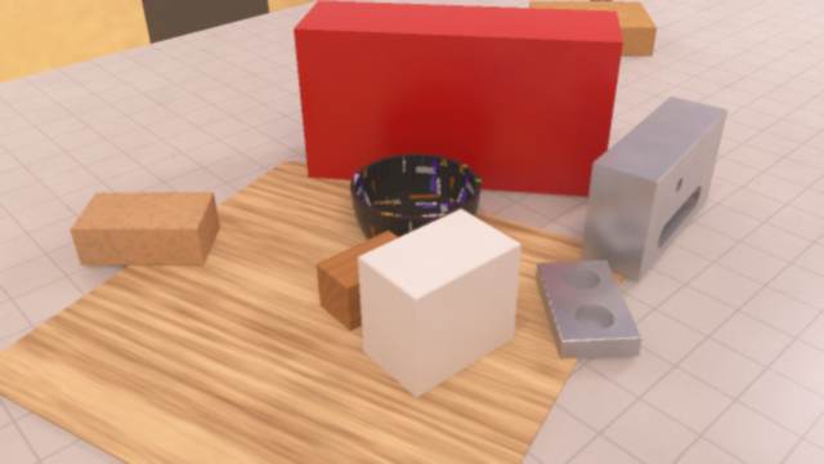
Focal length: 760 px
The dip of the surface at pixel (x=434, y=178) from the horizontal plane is 79 degrees.
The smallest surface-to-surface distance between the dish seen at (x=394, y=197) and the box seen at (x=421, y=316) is 4 cm.
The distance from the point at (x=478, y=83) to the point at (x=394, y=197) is 9 cm.
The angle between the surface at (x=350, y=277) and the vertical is 89 degrees.
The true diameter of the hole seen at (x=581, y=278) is 2 cm.
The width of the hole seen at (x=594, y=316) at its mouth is 2 cm.
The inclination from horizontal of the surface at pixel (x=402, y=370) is 90 degrees.
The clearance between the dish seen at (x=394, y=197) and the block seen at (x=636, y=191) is 7 cm.
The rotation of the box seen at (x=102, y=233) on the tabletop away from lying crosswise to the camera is 1 degree.
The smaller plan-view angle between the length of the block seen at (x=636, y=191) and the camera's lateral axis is 53 degrees.
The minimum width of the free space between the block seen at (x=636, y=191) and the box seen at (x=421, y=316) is 8 cm.
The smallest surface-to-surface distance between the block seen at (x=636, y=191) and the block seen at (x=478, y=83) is 2 cm.
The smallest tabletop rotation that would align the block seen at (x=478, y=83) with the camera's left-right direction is 9 degrees.
